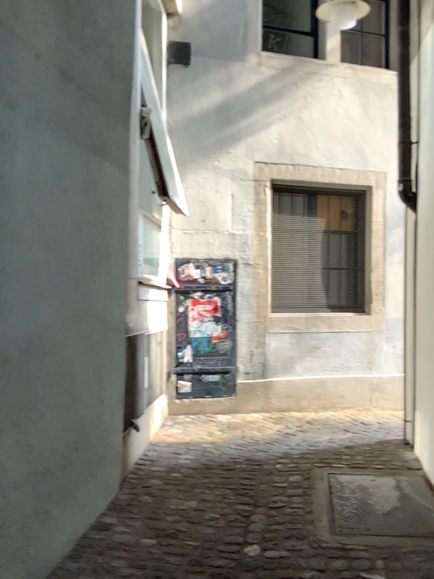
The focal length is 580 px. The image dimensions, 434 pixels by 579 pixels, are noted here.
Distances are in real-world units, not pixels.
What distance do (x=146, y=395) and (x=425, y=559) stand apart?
7.53 feet

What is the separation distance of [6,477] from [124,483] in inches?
58.6

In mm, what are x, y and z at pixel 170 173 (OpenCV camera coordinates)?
(-361, -902, 4558)

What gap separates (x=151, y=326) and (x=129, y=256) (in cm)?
96

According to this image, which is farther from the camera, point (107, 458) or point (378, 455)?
point (378, 455)

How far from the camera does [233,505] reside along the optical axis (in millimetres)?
3299

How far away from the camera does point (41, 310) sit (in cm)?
248

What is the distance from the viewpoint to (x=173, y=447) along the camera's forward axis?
4275 millimetres

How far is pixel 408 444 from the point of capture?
430 cm

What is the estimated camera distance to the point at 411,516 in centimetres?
306

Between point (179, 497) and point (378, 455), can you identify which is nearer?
point (179, 497)

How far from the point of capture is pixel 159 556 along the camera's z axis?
2698mm

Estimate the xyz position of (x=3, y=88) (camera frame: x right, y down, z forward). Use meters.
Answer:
(-0.78, -0.73, 2.16)

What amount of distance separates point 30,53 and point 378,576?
2.64 metres

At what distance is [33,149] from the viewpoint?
2406mm

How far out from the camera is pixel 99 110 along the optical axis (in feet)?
10.1

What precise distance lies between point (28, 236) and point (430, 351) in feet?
8.47

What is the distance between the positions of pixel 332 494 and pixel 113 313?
1689 mm

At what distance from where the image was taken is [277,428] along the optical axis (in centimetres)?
479

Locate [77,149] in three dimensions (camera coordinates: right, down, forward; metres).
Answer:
(-0.67, -0.68, 2.83)
